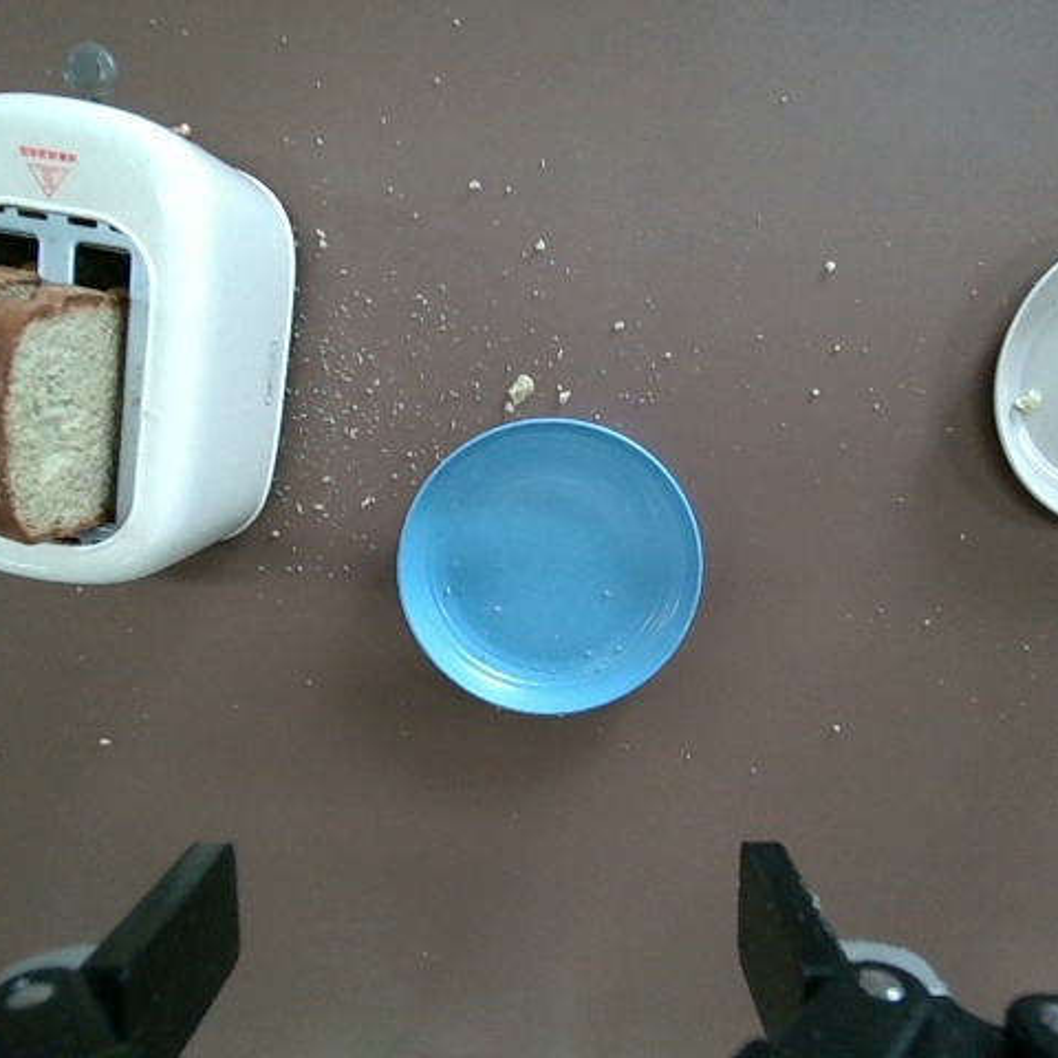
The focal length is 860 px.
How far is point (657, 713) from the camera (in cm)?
60.4
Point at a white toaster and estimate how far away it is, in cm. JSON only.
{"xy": [69, 186], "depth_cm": 37.3}
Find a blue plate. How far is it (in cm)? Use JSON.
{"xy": [549, 563], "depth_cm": 57.4}
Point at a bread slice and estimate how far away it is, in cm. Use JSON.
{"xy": [40, 373], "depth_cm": 34.4}
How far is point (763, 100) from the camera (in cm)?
52.3
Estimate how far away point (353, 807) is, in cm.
61.2
